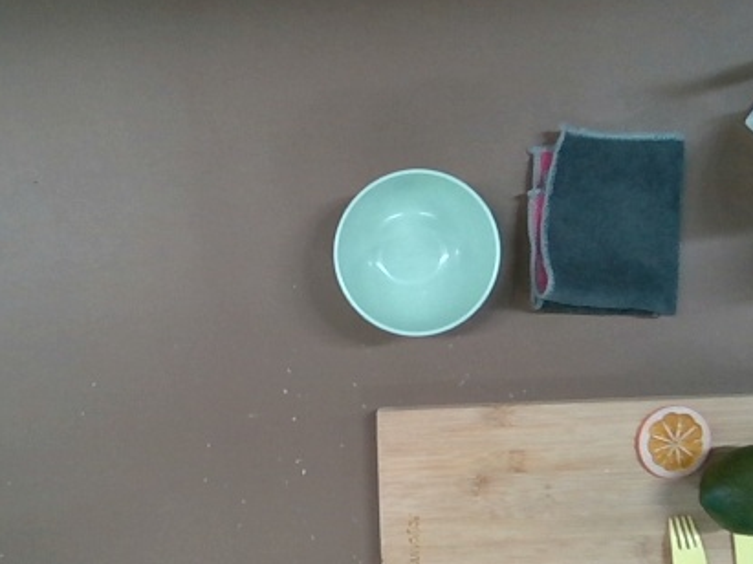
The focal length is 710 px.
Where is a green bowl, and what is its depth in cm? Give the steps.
Position in the image: (416, 246)
Edges: (416, 169), (416, 336)
Size in pixels = 336 − 169 = 167 px
True size ≈ 12.3 cm
Depth = focal length × true size ÷ size in pixels = 710 × 12.3 ÷ 167 = 52.3 cm
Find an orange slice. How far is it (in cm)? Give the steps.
Position in the image: (673, 440)
Edges: (636, 441), (709, 441)
Size in pixels = 709 − 636 = 73 px
True size ≈ 5.8 cm
Depth = focal length × true size ÷ size in pixels = 710 × 5.8 ÷ 73 = 56.4 cm
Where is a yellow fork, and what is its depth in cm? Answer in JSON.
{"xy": [689, 563], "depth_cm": 55.9}
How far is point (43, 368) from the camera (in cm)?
58.5
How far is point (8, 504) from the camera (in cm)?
59.5
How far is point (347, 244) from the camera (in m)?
0.537
